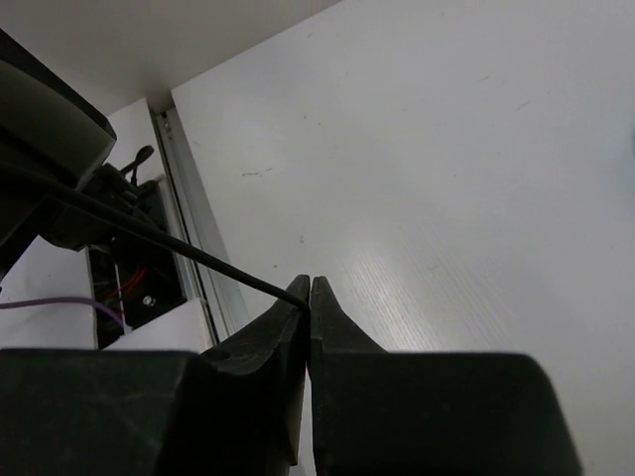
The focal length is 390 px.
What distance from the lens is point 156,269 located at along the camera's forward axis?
1.456 ft

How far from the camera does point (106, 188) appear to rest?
1.210ft

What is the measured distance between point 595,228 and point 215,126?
47.8cm

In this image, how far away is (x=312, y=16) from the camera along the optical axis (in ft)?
2.098

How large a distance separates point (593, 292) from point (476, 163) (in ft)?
0.554

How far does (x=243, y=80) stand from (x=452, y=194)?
375 mm

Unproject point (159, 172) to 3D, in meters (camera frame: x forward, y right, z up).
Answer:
(0.527, -0.227, 0.086)

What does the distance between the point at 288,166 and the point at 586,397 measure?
1.229 ft

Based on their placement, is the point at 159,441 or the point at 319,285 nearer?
the point at 159,441

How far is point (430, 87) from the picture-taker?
19.34 inches

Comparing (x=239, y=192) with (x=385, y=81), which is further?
(x=385, y=81)

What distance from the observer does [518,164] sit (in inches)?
15.96

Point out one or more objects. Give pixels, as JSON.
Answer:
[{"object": "thin black cable", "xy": [160, 235]}]

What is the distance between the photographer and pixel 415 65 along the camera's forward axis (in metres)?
0.519

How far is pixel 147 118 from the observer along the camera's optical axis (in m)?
0.593

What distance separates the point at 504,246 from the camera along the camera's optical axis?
0.365 m

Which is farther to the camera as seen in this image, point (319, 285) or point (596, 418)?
point (596, 418)

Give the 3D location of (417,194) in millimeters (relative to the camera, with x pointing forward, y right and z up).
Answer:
(418, 97, 43)
